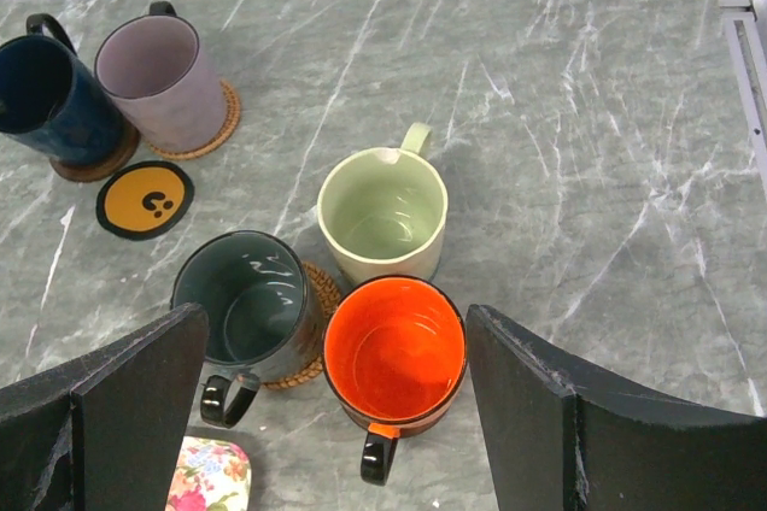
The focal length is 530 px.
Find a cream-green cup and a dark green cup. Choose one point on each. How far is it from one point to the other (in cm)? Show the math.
Cream-green cup: pixel (382, 198), depth ~ 40.5 cm
Dark green cup: pixel (241, 276), depth ~ 38.3 cm
Gap in the image plane ~ 12.0 cm
Depth gap = 40.5 - 38.3 = 2.2 cm
Straight-line distance = sqrt(gap in the image plane**2 + depth gap**2) = sqrt(12.0**2 + 2.2**2) = 12.2 cm
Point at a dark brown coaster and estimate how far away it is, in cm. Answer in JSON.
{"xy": [81, 174], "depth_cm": 49.2}
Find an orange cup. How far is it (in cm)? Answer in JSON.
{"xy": [393, 354], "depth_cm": 38.7}
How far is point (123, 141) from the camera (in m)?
0.497
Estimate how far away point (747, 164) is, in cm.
43.3
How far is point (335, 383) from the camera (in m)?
0.311
